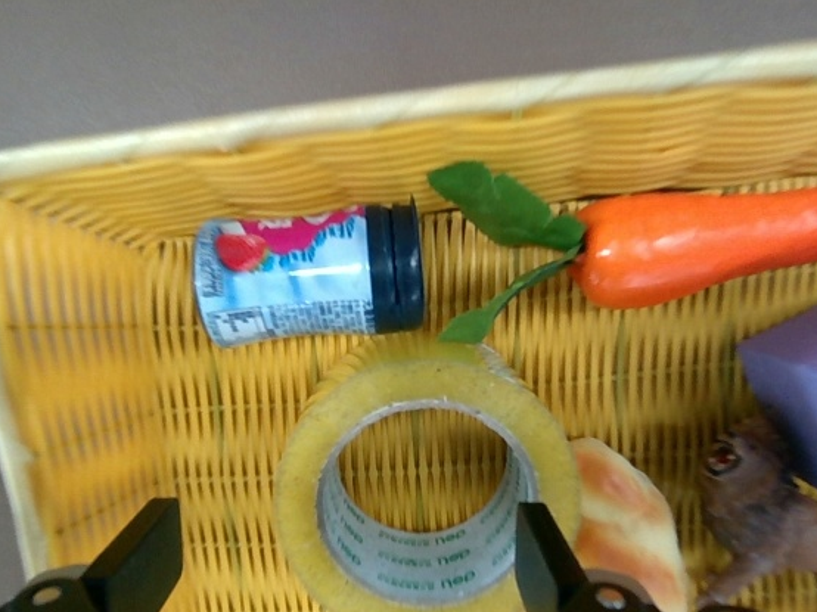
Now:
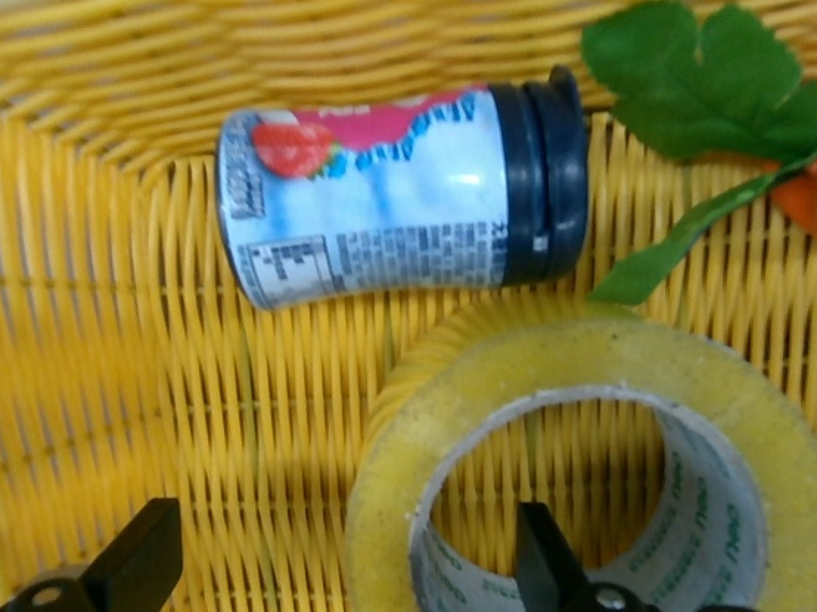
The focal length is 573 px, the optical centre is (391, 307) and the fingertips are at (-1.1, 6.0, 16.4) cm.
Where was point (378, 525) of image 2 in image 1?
[295, 486]
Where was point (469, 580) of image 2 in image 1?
[369, 529]
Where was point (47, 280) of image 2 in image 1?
[78, 324]
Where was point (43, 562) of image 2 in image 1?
[74, 513]
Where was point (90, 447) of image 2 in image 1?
[105, 436]
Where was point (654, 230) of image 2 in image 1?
[494, 290]
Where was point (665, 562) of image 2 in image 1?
[499, 516]
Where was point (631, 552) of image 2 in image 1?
[483, 511]
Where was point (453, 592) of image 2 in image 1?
[353, 535]
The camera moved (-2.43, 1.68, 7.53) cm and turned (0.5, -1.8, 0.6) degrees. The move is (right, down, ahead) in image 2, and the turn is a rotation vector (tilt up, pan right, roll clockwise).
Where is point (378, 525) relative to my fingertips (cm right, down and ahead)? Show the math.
In image 1: (295, 486)
Lens distortion: small
Without the rotation = (295, 486) rotated by (-0.5, 1.8, -0.6) degrees = (315, 492)
Parallax in x = 315 - 378 = -63 px
Pixels from centre = 315 - 391 = -76 px
Depth = (focal length * move right - pixels from centre * move ahead) / parallax = (573 * (-2.43) - (-76) * 7.53) / (-63) = (-1392.39 - (-572.28)) / (-63) = -820.11 / (-63) = 13.0 cm
Right of the camera = (x - centre x) * depth / focal length = (378 - 391) * 13.0 / 573 = -0.3 cm
Down from the camera = (y - centre y) * depth / focal length = (525 - 307) * 13.0 / 573 = 4.9 cm
Offset = (right, down, depth) - fingertips = (-0.3, 4.9, 13.0) - (-1.1, 6.0, 16.4) = (0.8, -1.1, -3.4) cm
Between the fingers? maybe
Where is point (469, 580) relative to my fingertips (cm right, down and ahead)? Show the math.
In image 1: (369, 529)
Lens distortion: small
Without the rotation = (369, 529) rotated by (-0.5, 1.8, -0.6) degrees = (389, 535)
Parallax in x = 389 - 469 = -80 px
Pixels from centre = 389 - 391 = -2 px
Depth = (focal length * move right - pixels from centre * move ahead) / parallax = (573 * (-2.43) - (-2) * 7.53) / (-80) = (-1392.39 - (-15.06)) / (-80) = -1377.33 / (-80) = 17.2 cm
Right of the camera = (x - centre x) * depth / focal length = (469 - 391) * 17.2 / 573 = 2.3 cm
Down from the camera = (y - centre y) * depth / focal length = (580 - 307) * 17.2 / 573 = 8.2 cm
Offset = (right, down, depth) - fingertips = (2.3, 8.2, 17.2) - (-1.1, 6.0, 16.4) = (3.4, 2.2, 0.8) cm
Between the fingers? no
